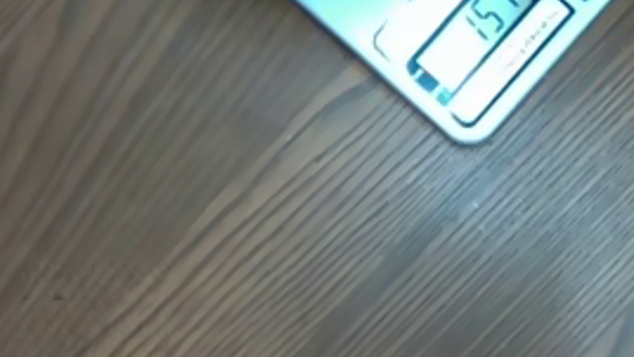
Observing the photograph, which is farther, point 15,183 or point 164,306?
point 15,183

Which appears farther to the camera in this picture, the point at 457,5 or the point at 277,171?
the point at 277,171

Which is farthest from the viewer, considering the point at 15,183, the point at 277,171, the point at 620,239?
the point at 15,183

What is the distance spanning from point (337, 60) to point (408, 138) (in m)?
0.048

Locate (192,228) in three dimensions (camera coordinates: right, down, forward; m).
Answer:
(-0.053, 0.023, 0.360)

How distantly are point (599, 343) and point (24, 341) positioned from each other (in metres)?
0.256

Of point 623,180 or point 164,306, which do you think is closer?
point 623,180

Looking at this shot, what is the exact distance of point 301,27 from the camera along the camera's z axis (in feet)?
1.176

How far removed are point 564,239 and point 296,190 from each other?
0.120 meters

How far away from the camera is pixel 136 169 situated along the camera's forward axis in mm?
369

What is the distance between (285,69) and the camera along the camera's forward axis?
14.09 inches

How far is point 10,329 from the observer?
0.375 m

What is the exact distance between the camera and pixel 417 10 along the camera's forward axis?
32.5 cm

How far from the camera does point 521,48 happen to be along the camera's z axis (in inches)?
12.47

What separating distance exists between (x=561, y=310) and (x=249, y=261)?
139 millimetres

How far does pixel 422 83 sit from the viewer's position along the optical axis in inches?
12.71

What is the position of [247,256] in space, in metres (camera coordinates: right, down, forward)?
(-0.029, 0.035, 0.352)

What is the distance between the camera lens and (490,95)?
1.042ft

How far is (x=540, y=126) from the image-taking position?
1.071 ft

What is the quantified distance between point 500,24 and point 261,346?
0.568ft

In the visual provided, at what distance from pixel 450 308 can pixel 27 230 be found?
195 mm

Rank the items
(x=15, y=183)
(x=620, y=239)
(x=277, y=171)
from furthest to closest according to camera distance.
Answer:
(x=15, y=183) > (x=277, y=171) > (x=620, y=239)

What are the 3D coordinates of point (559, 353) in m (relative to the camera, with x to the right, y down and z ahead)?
(0.103, 0.075, 0.313)
